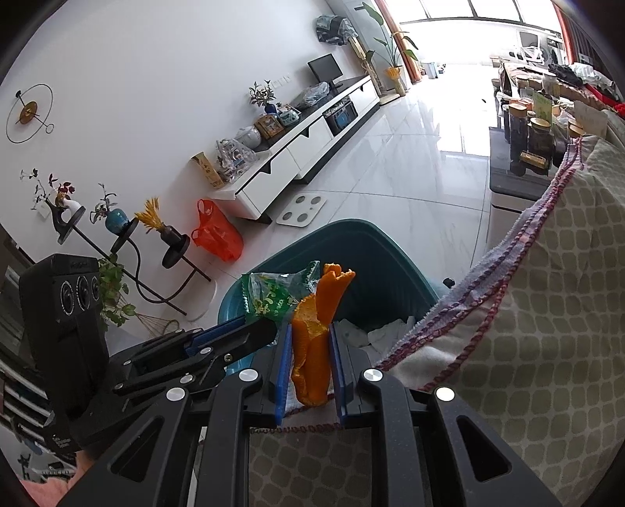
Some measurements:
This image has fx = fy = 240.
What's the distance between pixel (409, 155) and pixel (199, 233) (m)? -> Around 1.452 m.
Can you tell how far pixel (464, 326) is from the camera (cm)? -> Around 8.5 cm.
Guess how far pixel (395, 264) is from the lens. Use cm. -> Around 21.0 cm.
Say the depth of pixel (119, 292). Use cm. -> Around 106.4 cm.
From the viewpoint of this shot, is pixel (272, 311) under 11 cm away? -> No.
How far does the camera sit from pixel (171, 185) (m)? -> Around 1.264 m.
